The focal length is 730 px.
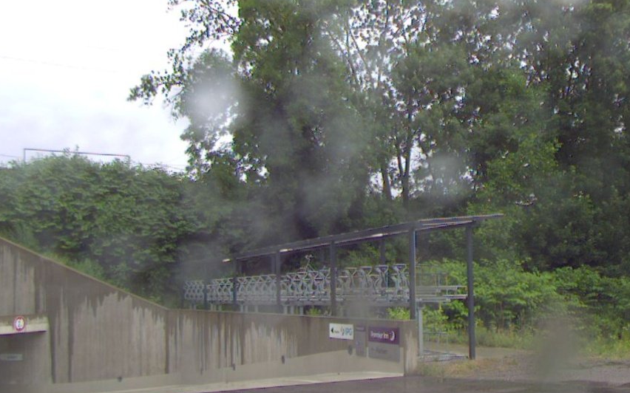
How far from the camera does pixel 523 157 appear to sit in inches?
1485

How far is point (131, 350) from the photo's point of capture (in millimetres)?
29821

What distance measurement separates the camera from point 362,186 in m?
35.2

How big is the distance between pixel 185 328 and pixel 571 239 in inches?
836

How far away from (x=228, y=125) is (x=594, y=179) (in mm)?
20226

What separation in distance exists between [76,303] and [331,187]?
38.8ft

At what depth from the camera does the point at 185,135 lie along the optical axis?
32899 millimetres

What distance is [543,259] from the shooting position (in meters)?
35.7

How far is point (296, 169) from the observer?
35.7m

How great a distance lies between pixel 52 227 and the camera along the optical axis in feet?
121

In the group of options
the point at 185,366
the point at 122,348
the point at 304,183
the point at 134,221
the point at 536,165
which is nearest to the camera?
the point at 185,366

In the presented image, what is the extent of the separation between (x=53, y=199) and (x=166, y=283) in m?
6.80

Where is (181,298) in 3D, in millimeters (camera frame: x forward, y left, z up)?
(36178, 6517, -4837)

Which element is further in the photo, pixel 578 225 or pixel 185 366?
pixel 578 225

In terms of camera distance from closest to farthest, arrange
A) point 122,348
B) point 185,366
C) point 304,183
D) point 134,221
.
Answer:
point 185,366 < point 122,348 < point 304,183 < point 134,221

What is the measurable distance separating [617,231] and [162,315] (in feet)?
79.4

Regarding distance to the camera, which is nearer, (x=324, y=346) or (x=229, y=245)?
(x=324, y=346)

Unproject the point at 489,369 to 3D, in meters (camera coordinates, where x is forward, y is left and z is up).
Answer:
(13.08, -3.23, -3.07)

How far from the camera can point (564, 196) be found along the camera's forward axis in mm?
36692

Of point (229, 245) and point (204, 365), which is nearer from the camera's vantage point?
point (204, 365)

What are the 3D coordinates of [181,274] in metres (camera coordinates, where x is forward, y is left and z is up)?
(37.98, 6.82, -3.90)

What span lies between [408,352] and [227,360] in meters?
11.0

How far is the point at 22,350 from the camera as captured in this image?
104 feet
